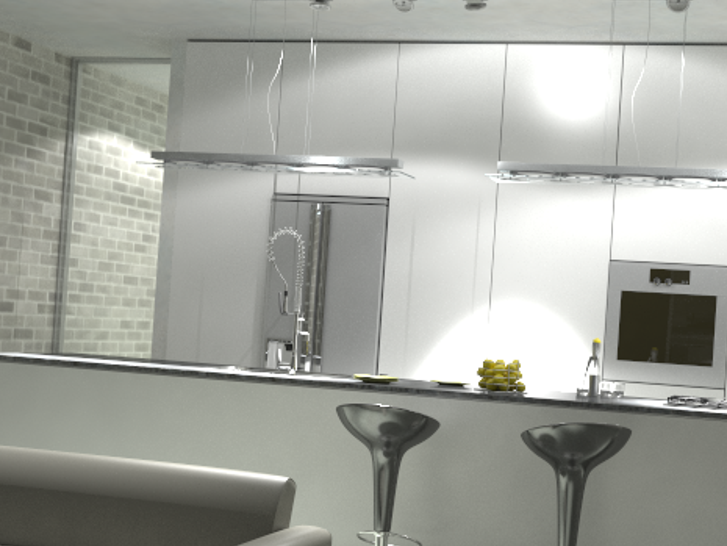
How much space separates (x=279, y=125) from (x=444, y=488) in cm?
320

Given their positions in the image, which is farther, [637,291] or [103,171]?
[103,171]

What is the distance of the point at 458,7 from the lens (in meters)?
7.53

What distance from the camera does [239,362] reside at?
28.7 feet

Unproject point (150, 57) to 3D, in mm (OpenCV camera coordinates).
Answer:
(-1475, -1497, 9737)

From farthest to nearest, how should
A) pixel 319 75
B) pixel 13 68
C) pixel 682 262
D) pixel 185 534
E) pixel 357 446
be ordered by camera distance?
pixel 13 68 → pixel 319 75 → pixel 682 262 → pixel 357 446 → pixel 185 534

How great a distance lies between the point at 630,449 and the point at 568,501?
57cm

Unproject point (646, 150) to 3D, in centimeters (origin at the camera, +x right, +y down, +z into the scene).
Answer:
(164, -71, 802)

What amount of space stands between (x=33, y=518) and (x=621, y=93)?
14.8 ft

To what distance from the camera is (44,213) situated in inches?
382

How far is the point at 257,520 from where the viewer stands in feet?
15.7

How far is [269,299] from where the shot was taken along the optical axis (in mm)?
8659

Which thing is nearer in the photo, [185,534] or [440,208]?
[185,534]

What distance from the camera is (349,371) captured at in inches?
333

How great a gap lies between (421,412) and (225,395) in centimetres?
98

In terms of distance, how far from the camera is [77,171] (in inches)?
390

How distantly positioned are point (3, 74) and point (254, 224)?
1.97 metres

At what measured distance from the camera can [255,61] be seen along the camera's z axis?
8.81 m

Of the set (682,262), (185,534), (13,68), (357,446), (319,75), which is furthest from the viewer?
(13,68)

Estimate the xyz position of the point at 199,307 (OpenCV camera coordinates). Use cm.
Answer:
(-104, 22, 885)

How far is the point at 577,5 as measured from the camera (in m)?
7.29

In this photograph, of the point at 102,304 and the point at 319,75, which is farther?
the point at 102,304

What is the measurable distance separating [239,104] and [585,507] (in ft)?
12.6
